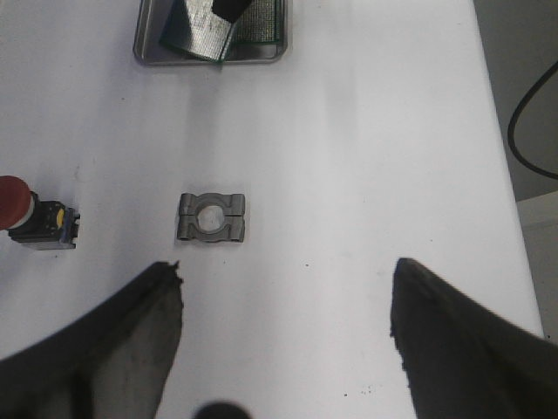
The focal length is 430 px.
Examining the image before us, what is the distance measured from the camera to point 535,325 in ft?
1.008

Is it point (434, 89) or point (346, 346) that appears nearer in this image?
point (346, 346)

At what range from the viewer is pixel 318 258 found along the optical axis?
1.100 ft

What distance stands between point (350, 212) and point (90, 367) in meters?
0.292

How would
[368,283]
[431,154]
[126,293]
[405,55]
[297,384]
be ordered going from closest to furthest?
[126,293], [297,384], [368,283], [431,154], [405,55]

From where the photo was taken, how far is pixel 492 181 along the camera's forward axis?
349 millimetres

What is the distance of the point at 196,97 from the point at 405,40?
0.204 m

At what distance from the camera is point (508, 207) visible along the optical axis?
1.114 feet

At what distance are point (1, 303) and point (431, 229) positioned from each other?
0.342 metres

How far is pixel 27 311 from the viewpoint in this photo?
0.334 meters

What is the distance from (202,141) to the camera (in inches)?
14.98

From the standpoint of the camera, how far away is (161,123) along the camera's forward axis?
1.280 ft

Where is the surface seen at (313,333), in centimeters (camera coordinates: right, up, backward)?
(2.5, -10.6, -31.5)

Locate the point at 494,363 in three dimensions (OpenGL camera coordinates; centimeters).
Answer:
(3.4, -2.7, -6.8)

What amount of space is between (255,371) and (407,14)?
0.349 metres

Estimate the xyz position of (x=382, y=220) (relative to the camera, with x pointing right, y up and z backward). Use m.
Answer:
(0.082, -0.024, -0.343)

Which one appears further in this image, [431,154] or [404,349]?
[431,154]

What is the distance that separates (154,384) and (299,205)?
0.861ft

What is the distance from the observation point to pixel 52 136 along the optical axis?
39.2 cm

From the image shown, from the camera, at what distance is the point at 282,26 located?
1.374 feet

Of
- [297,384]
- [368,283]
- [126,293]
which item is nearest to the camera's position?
[126,293]

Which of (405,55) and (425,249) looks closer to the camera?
(425,249)

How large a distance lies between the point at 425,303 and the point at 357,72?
0.335 meters
